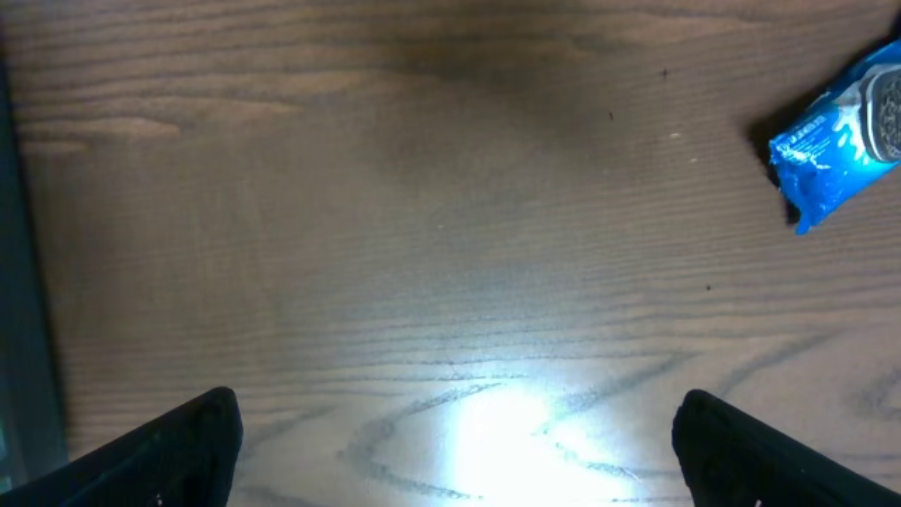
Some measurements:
Operator: how far in front of the tool tip is the blue packet, along the approach
Tell me briefly.
Robot: Close to 6.5 inches.
Operator: Could you tell me how far to the left or right the blue packet is from the fingers? Tell me briefly.
Robot: From here, 7.9 inches to the right.
Operator: wrist camera: gripper needs up or down to point at the blue packet? Tell me briefly.
Robot: Should be up.
